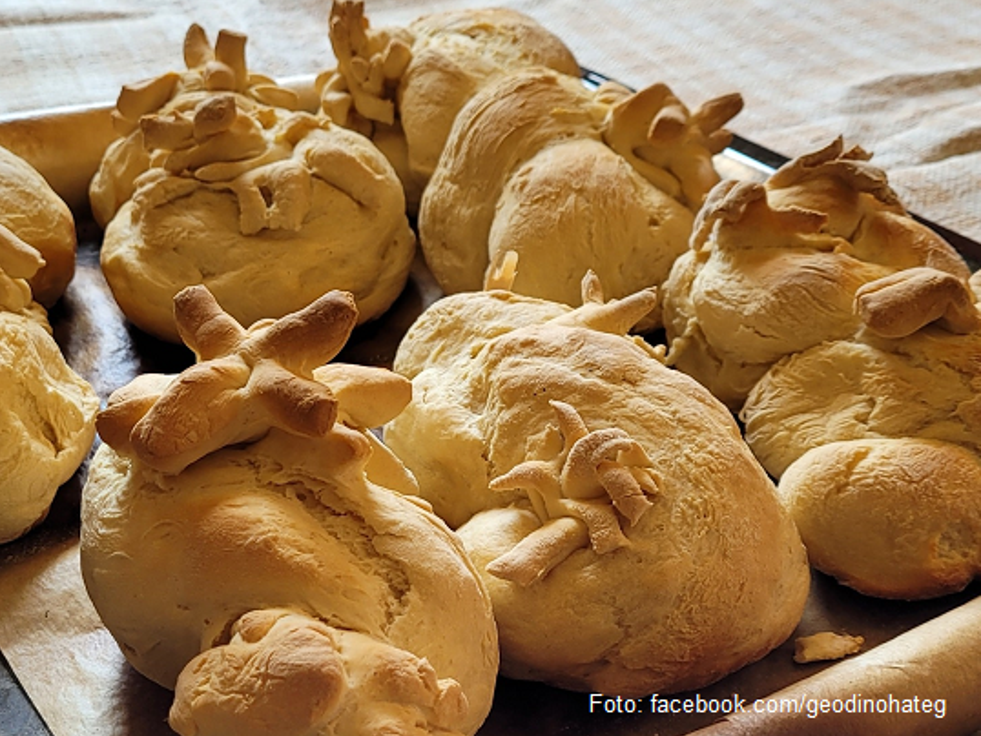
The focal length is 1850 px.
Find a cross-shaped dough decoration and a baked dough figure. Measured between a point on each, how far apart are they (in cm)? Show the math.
Cross-shaped dough decoration: at (234, 381), depth ≈ 52.4 cm
Baked dough figure: at (597, 494), depth ≈ 55.1 cm
Difference in the image plane ≈ 11.1 cm
Depth difference = 55.1 - 52.4 = 2.7 cm
Straight-line distance = √(difference in the image plane² + depth difference²) = √(11.1² + 2.7²) = 11.4 cm
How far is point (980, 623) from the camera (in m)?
0.563
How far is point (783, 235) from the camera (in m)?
0.650
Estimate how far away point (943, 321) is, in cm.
61.4
